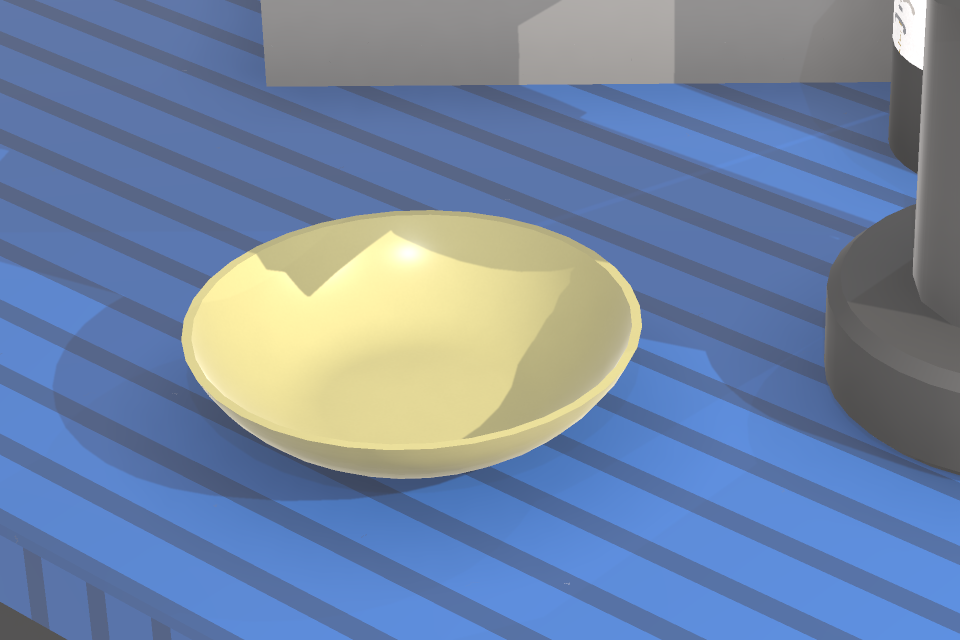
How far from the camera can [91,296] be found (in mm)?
1027

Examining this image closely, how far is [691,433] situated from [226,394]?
0.140 meters

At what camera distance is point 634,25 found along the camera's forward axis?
3.725 ft

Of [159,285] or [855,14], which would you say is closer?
[159,285]

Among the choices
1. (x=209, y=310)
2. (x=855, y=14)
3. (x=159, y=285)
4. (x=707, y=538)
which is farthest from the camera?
(x=855, y=14)

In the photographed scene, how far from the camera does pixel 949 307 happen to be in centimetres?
93.0

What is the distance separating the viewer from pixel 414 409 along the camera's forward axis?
957 mm

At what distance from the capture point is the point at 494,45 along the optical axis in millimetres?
1141

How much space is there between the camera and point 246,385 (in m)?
0.955

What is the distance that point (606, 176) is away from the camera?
3.570 feet

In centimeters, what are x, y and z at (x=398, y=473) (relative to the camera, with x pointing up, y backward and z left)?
(-4.4, -90.3, 2.3)

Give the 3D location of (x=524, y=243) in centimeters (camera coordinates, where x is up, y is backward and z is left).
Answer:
(2.4, -99.3, -1.4)

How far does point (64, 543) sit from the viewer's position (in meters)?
0.908

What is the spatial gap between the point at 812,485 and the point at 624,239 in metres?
0.156

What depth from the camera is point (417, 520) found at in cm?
91.3

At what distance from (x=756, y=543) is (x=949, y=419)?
2.70 inches

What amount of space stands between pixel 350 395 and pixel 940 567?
19.2cm

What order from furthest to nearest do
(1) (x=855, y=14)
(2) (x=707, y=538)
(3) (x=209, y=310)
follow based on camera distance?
(1) (x=855, y=14) > (3) (x=209, y=310) > (2) (x=707, y=538)

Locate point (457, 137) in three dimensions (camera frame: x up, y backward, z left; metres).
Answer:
(0.065, -1.116, 0.008)

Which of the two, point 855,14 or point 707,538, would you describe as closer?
point 707,538

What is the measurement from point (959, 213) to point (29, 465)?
286 mm

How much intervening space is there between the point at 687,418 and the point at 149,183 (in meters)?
0.237

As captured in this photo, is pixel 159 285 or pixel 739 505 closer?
pixel 739 505
